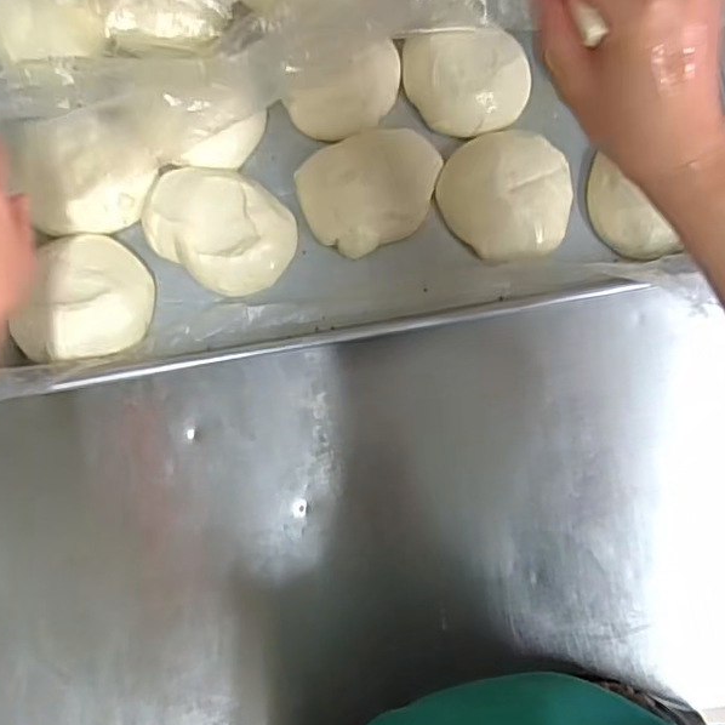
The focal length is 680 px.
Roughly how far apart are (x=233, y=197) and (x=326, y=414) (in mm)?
187

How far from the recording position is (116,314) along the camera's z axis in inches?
20.52

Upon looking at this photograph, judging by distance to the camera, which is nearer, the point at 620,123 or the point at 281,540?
the point at 620,123

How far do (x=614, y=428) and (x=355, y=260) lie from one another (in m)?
0.255

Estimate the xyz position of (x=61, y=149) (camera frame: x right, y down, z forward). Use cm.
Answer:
(-23.3, -16.5, 53.5)

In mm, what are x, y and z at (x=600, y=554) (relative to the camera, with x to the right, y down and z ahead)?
(191, 154, 535)

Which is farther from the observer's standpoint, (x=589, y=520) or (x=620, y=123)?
(x=589, y=520)

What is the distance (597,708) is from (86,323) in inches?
16.62

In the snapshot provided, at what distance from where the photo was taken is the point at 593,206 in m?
0.565

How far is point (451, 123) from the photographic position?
0.561 meters

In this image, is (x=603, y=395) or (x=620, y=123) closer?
(x=620, y=123)

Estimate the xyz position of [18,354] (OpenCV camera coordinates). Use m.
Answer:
(-0.266, -0.006, 0.534)

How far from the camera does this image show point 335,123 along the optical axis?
0.564 metres

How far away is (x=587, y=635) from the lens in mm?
529

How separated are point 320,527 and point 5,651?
0.253 m

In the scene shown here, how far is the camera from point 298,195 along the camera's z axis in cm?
55.9

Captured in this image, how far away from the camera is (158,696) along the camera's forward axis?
52.0cm

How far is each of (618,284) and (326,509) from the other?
0.288 m

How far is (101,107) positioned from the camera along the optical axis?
0.522 metres

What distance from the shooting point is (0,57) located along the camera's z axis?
556 millimetres
